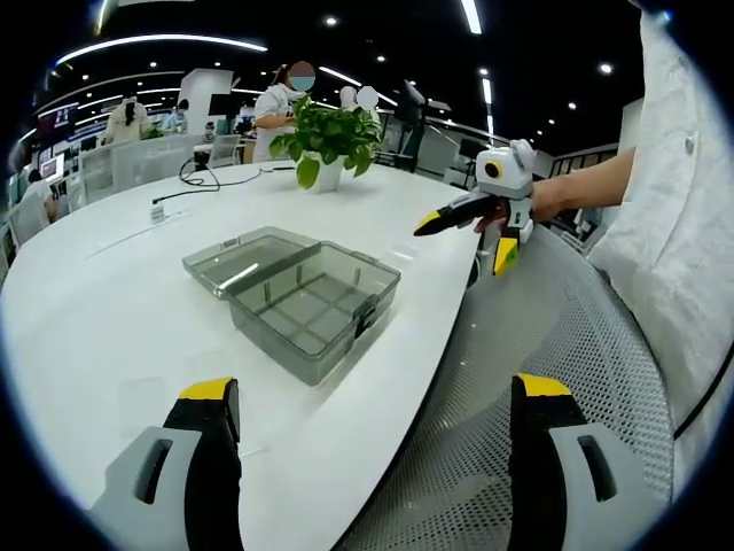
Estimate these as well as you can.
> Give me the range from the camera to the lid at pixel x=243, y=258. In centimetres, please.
Seen from the camera, the lid at pixel x=243, y=258 lies at a depth of 28.6 centimetres.
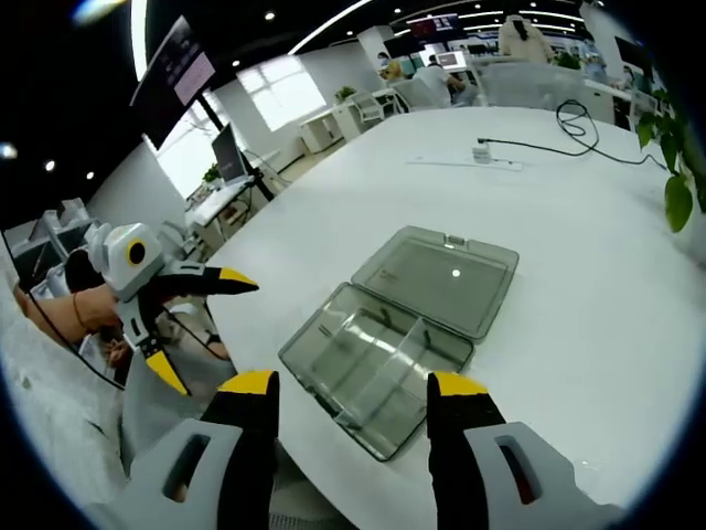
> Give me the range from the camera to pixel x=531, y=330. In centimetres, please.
Seen from the camera, pixel x=531, y=330 lies at a depth of 17.8 centimetres.
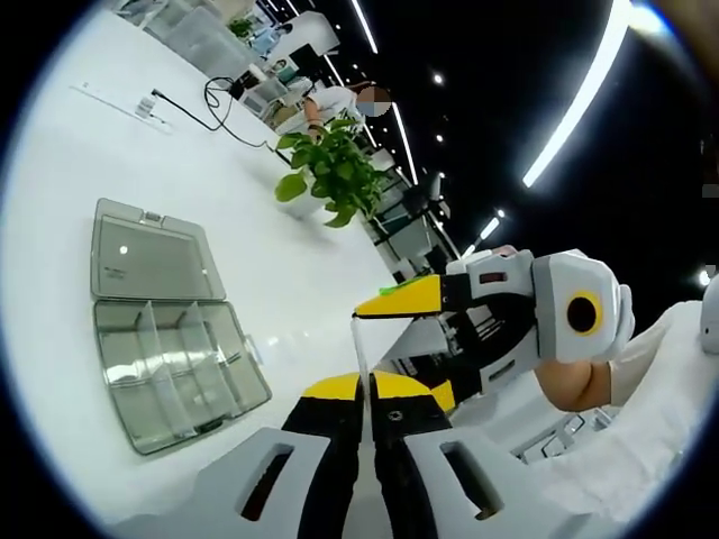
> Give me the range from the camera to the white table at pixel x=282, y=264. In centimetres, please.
Seen from the camera, the white table at pixel x=282, y=264 lies at a depth of 48.3 centimetres.
